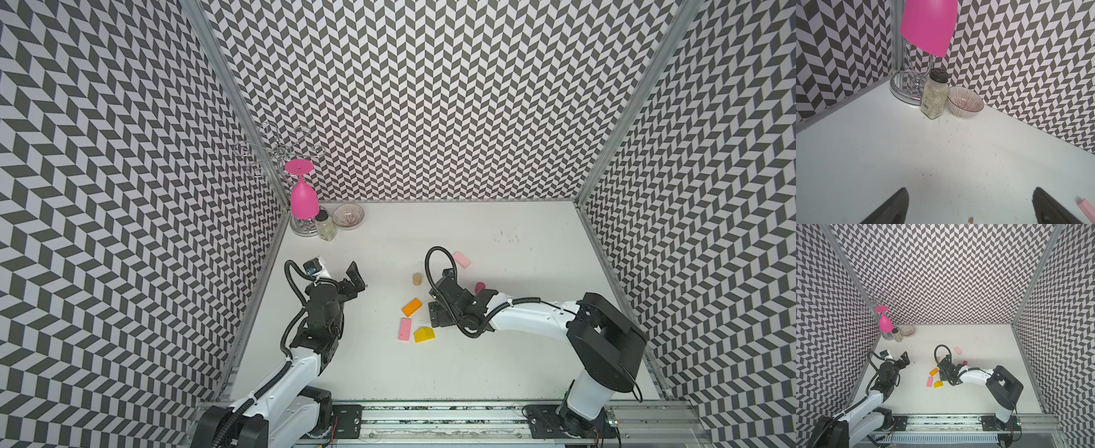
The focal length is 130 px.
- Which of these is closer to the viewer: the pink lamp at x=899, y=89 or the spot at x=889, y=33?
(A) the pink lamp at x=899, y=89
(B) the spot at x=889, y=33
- (A)
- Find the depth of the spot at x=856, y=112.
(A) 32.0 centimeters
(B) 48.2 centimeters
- (A)
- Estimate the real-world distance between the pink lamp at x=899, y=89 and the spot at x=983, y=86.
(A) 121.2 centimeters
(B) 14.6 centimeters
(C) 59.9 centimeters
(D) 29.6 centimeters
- (D)
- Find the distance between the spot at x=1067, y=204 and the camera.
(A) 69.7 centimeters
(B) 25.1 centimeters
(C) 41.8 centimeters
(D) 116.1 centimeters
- (B)
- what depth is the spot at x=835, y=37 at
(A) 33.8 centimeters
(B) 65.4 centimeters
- (A)
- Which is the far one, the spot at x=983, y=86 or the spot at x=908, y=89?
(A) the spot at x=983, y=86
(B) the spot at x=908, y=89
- (A)
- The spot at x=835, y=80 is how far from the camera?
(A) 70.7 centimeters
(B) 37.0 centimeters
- (B)
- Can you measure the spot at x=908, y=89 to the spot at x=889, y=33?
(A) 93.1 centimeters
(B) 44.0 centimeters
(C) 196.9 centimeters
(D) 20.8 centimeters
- (D)
